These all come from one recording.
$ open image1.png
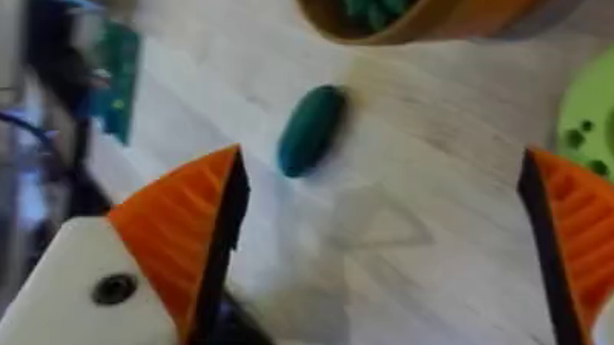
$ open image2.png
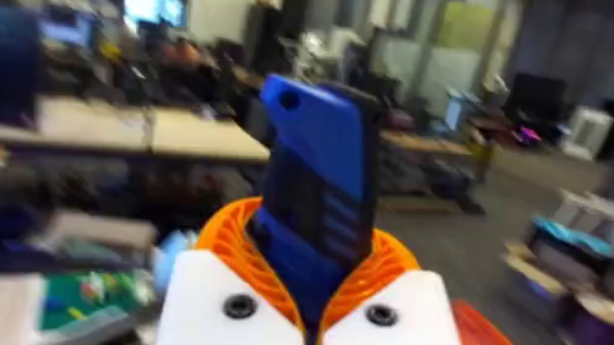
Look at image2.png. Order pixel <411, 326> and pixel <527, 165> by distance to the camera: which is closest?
pixel <411, 326>
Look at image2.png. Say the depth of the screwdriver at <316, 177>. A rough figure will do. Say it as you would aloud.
fourteen centimetres
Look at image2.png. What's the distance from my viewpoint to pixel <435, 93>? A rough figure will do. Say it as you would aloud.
three hundred eighty-seven centimetres
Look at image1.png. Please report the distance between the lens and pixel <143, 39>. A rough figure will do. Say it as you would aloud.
eighty-two centimetres
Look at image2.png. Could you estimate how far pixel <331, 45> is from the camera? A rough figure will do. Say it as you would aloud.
four hundred twenty-seven centimetres
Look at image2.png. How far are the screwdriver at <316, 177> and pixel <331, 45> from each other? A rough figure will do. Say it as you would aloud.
four hundred thirty-one centimetres
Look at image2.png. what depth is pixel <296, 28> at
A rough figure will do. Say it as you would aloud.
four hundred ninety-two centimetres
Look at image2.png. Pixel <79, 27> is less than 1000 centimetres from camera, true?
yes
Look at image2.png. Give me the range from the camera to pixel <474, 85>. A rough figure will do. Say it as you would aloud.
three hundred seventy-one centimetres
